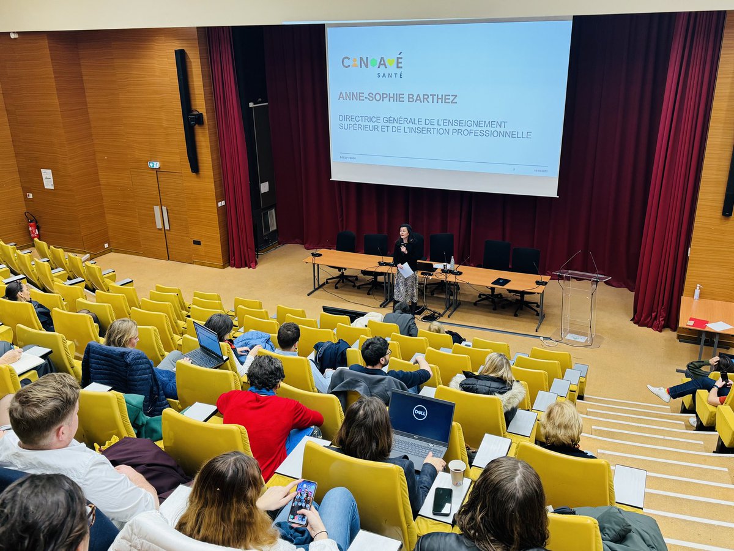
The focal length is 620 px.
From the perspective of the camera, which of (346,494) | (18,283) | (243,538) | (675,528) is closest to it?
(243,538)

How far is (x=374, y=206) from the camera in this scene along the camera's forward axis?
12.0 metres

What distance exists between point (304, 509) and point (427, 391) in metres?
2.26

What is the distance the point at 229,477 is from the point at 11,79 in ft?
40.4

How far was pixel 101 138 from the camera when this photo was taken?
12156 mm

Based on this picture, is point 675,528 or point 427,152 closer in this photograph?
point 675,528

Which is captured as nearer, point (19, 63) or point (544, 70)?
point (544, 70)

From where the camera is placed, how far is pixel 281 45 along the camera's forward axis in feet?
38.8

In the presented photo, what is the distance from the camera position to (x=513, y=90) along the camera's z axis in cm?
938

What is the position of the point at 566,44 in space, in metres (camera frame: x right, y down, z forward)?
(2.84, -3.27, 8.80)

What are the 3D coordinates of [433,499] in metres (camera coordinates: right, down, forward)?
(0.35, 1.16, 3.20)

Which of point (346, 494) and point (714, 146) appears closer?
point (346, 494)

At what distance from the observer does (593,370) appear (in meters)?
7.88

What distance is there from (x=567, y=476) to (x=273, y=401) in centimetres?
171

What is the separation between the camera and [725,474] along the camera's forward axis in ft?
14.8

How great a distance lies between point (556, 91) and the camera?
29.9ft

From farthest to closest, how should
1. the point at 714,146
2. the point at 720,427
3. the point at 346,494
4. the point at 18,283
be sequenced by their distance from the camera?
1. the point at 714,146
2. the point at 18,283
3. the point at 720,427
4. the point at 346,494

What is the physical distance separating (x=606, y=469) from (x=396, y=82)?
26.4 feet

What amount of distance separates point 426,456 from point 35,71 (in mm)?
11341

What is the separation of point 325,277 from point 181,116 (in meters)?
3.89

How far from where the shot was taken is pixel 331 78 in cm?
1066

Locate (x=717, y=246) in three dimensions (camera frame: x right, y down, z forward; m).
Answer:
(4.65, -0.39, 8.23)

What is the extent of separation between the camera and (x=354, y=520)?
9.41 ft
